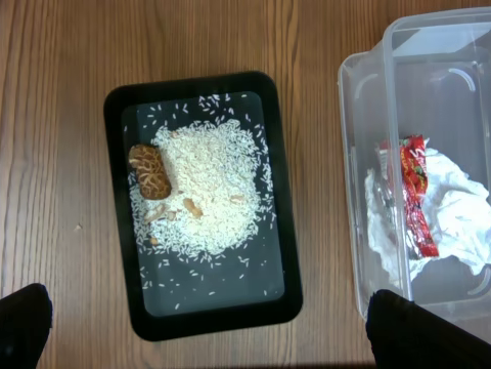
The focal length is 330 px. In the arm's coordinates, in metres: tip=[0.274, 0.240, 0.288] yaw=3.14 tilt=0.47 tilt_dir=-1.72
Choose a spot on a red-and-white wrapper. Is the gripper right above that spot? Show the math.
Red-and-white wrapper: pixel (415, 195)
Going straight down, the gripper lands at: (191, 216)
Error right in the image ~ 0.247 m
Error up in the image ~ 0.028 m
Image right, in the arm's axes = (cos(yaw), sin(yaw)) = (cos(3.14), sin(3.14)) = (-1.000, 0.002)
Image up, in the arm's axes = (-sin(yaw), cos(yaw)) = (-0.002, -1.000)
Move = error right * image right + error up * image up = 0.247 * (-1.000, 0.002) + 0.028 * (-0.002, -1.000) = (-0.247, -0.028) m
New position = tip + move = (0.274, 0.240) + (-0.247, -0.028) = (0.027, 0.212) m
Length of the move = sqrt((-0.247)**2 + (-0.028)**2) = 0.249 m
Lined up (within 0.02 m)? 0.249 >= 0.02, so no
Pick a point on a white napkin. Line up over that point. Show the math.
White napkin: pixel (460, 221)
Going straight down, the gripper lands at: (191, 216)
Error right in the image ~ 0.311 m
Error up in the image ~ -0.003 m
Image right, in the arm's axes = (cos(yaw), sin(yaw)) = (cos(3.14), sin(3.14)) = (-1.000, 0.002)
Image up, in the arm's axes = (-sin(yaw), cos(yaw)) = (-0.002, -1.000)
Move = error right * image right + error up * image up = 0.311 * (-1.000, 0.002) + (-0.003) * (-0.002, -1.000) = (-0.311, 0.004) m
New position = tip + move = (0.274, 0.240) + (-0.311, 0.004) = (-0.037, 0.244) m
Length of the move = sqrt((-0.311)**2 + 0.004**2) = 0.311 m
Lined up before the move (within 0.02 m)? 0.311 >= 0.02, so no
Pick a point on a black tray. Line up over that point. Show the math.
Black tray: pixel (293, 297)
Going straight down, the gripper lands at: (191, 216)
Error right in the image ~ 0.122 m
Error up in the image ~ -0.095 m
Image right, in the arm's axes = (cos(yaw), sin(yaw)) = (cos(3.14), sin(3.14)) = (-1.000, 0.002)
Image up, in the arm's axes = (-sin(yaw), cos(yaw)) = (-0.002, -1.000)
Move = error right * image right + error up * image up = 0.122 * (-1.000, 0.002) + (-0.095) * (-0.002, -1.000) = (-0.122, 0.095) m
New position = tip + move = (0.274, 0.240) + (-0.122, 0.095) = (0.152, 0.335) m
Length of the move = sqrt((-0.122)**2 + 0.095**2) = 0.155 m
Lined up before the move (within 0.02 m)? 0.155 >= 0.02, so no
